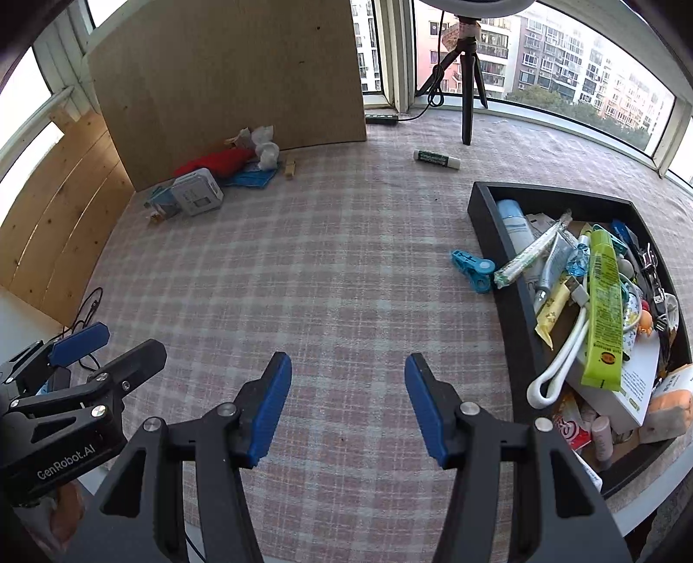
[request] The spot at pixel (255, 174) — depth? Tell me briefly.
[reply] It's 14.7 in away.
[request] The spot at pixel (244, 95) — depth? Tell me briefly.
[reply] It's 12.7 in away.
[request] The spot at pixel (367, 155) — depth? Tell me briefly.
[reply] It's 14.4 in away.
[request] The spot at pixel (436, 493) — depth? Tell me briefly.
[reply] It's 6.5 in away.
[request] The spot at pixel (155, 382) — depth? Tell me briefly.
[reply] It's 9.5 in away.
[request] The spot at pixel (172, 322) — depth? Tell me briefly.
[reply] It's 10.8 in away.
[request] Depth estimate for the spot at pixel (181, 341), please. Tell me briefly.
[reply] 10.3 in or so.
[request] How far does the spot at pixel (436, 493) sit from the spot at pixel (172, 322)? Tell me briefly.
[reply] It's about 13.3 in.
